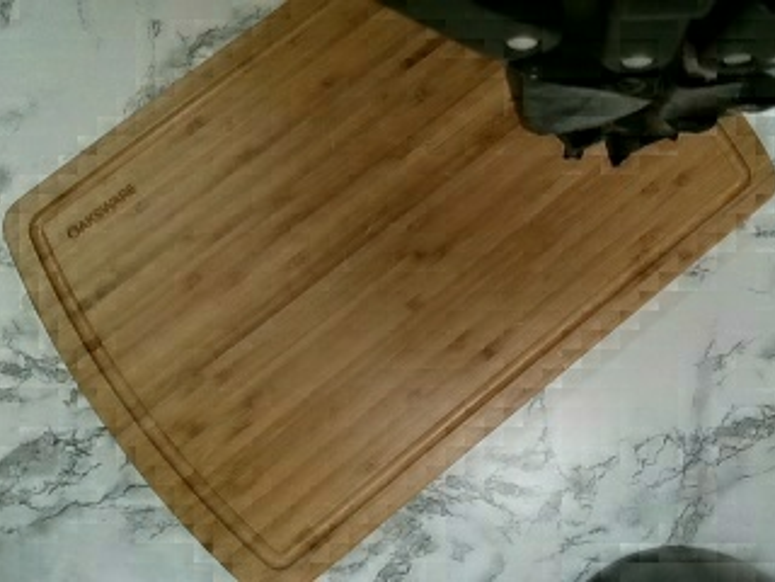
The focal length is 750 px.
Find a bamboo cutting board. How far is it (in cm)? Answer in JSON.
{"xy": [354, 292], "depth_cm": 44.9}
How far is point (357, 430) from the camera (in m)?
0.436
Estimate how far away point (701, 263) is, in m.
0.469
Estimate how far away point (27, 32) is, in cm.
50.4
